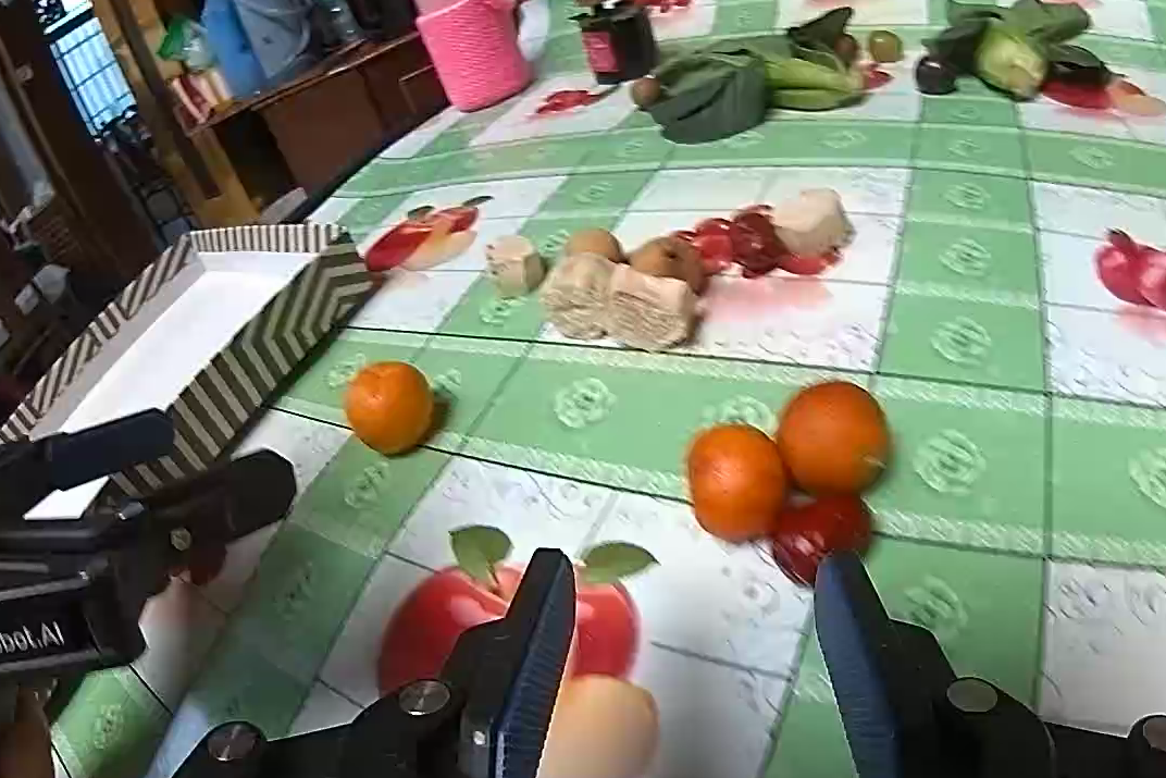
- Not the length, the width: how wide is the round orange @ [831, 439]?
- 1 inch
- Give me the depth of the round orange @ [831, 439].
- 7 inches
